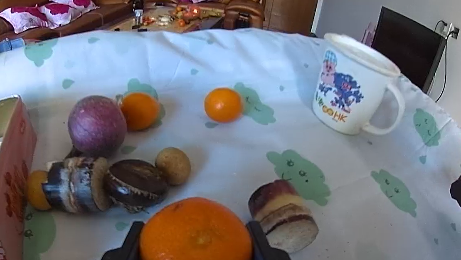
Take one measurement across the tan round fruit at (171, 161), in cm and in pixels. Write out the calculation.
Actual span ≈ 2.9 cm
Edge pixels: (163, 149), (186, 181)
Apparent span = √((186 - 163)² + (181 - 149)²) = 39 px
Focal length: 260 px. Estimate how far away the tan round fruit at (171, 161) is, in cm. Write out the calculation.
Distance = focal length × actual span / apparent span = 260 × 2.9 / 39 = 19.3 cm
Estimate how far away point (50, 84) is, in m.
0.24
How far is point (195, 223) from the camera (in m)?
0.09
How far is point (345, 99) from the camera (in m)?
0.24
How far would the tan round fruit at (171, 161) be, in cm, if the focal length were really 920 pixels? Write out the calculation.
Distance = focal length × actual span / apparent span = 920 × 2.9 / 39 = 68.4 cm
